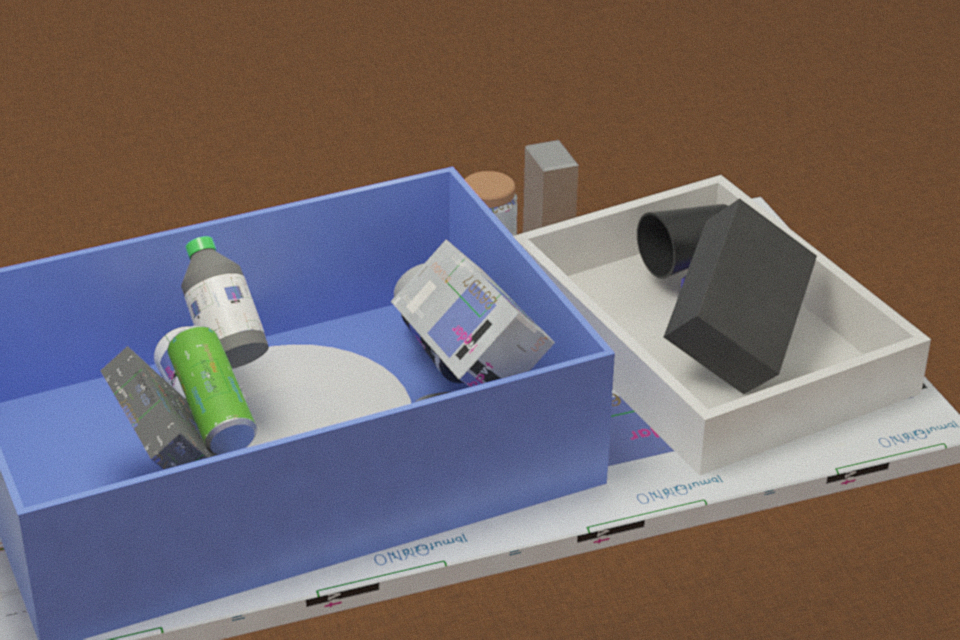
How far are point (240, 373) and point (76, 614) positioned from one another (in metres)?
0.42

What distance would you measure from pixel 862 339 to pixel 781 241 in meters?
0.15

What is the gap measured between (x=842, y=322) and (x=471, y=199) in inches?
17.98

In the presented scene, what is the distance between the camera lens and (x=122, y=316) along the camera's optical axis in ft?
6.80

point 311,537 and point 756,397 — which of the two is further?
point 756,397

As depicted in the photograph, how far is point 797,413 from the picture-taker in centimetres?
200.6

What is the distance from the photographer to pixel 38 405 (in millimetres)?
2063

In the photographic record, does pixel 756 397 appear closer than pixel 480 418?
No

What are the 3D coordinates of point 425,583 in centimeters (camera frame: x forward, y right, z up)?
(186.7, -5.4, -26.3)

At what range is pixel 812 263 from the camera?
2.13 metres

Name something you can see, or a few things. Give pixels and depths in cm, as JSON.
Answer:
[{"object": "cup", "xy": [672, 237], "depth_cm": 218.5}, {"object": "can", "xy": [211, 390], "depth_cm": 181.8}]

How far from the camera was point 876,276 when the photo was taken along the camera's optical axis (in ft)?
13.05

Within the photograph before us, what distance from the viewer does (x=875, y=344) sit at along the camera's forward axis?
212.7cm

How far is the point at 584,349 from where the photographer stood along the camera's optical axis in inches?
75.54

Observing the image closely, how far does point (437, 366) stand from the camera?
2.08 meters

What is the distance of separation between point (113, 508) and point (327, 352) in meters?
0.46

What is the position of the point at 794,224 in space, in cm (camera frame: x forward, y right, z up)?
(414.6, 69.8, 21.2)

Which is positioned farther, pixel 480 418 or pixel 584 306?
pixel 584 306
